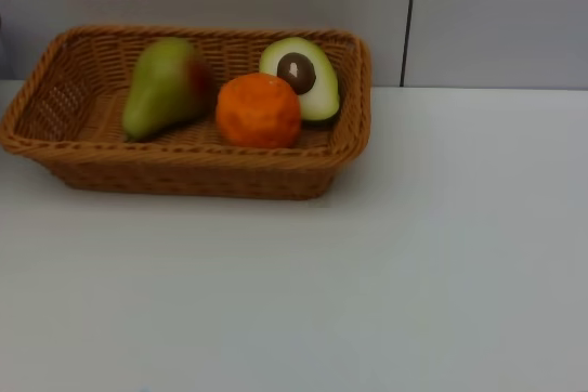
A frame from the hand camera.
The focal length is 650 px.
In which horizontal direction must the pear be translated to be centred in the frame?
Answer:
right
Considering the gripper fingers open to 20 cm, is the pear narrow enough to fit between them? True or false?
Answer:
true
